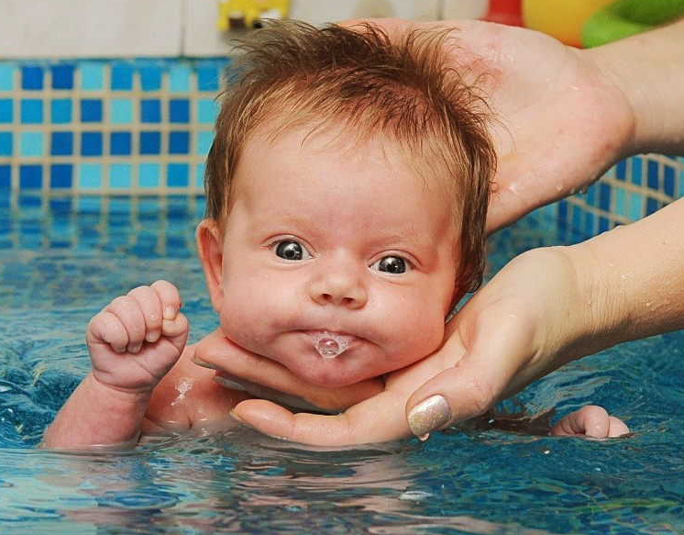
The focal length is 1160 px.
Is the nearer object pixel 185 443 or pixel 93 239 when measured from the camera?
pixel 185 443

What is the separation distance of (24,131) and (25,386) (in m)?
2.18

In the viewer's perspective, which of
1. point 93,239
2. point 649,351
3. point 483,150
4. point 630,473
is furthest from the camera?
point 93,239

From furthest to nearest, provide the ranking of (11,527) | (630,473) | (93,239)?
(93,239) > (630,473) > (11,527)

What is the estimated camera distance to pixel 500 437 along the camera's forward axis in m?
1.89

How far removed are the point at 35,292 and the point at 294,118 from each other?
1.46 meters

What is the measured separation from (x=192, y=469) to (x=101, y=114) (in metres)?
2.88

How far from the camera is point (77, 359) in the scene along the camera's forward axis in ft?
8.26

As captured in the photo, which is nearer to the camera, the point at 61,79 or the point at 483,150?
the point at 483,150

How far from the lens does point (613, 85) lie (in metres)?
2.38

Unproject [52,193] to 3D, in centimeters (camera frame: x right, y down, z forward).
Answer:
(-107, -28, 429)

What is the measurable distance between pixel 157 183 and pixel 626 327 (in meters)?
2.88

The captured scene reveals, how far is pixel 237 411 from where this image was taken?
5.92 ft

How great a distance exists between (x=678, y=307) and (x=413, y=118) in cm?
52

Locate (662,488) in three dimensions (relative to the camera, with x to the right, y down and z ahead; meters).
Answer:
(0.45, 0.31, 1.62)

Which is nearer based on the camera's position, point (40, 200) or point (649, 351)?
point (649, 351)

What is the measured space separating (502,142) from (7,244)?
187 centimetres

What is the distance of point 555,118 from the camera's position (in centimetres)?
232

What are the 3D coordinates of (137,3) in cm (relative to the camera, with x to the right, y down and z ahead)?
(-77, -99, 433)

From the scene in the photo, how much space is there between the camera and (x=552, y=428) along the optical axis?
2081 mm

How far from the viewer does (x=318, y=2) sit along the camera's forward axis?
4470 mm

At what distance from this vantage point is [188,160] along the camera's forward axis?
4.43 meters

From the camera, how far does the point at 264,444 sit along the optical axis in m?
1.83
